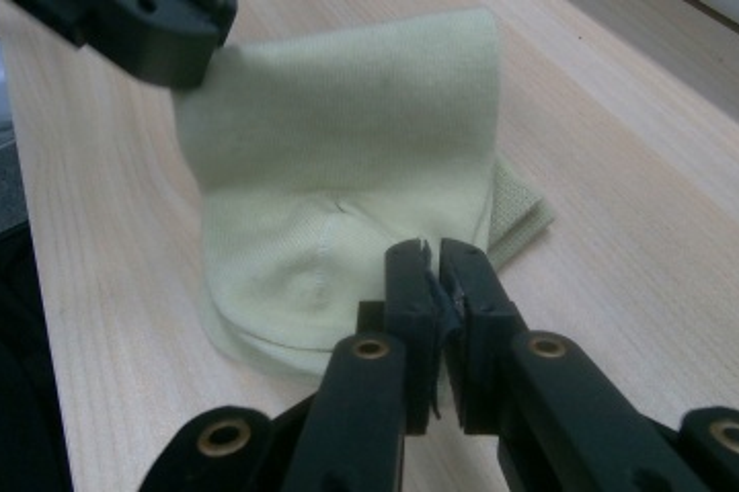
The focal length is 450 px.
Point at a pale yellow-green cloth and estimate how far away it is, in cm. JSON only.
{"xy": [337, 121], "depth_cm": 11.2}
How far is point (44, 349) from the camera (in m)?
0.231
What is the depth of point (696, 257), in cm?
12.3
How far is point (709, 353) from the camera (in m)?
0.112
